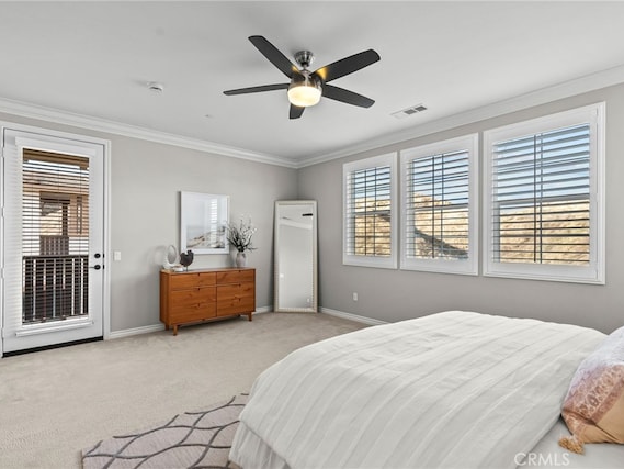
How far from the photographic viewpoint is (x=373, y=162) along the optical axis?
5.06 m

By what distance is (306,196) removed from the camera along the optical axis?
6159mm

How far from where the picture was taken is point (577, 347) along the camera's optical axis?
6.05ft

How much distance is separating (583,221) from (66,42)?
14.6 ft

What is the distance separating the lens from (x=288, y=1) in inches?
83.4

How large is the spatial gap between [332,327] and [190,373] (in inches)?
84.5

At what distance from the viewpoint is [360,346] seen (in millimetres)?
1825

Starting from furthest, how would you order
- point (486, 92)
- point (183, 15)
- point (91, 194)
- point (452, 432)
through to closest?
1. point (91, 194)
2. point (486, 92)
3. point (183, 15)
4. point (452, 432)

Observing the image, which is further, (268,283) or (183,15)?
(268,283)

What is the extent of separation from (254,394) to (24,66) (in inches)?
126

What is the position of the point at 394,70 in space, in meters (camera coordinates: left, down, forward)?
(-0.69, -1.38, 2.99)

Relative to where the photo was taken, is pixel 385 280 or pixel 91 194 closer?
pixel 91 194

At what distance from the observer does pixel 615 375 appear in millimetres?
1136

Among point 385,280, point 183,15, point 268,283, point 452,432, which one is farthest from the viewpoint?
point 268,283

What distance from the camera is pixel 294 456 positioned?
1.37 m

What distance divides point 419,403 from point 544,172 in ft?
10.2

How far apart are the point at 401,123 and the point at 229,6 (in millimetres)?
2703

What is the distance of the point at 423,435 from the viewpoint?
3.77 feet

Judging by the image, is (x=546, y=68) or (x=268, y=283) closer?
(x=546, y=68)

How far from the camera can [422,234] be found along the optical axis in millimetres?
4503

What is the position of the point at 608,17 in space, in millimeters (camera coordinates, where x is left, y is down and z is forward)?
(-1893, -1390, 2299)

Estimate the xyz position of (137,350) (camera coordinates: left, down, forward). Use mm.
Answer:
(1918, 1277, 3833)

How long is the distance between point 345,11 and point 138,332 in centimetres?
429
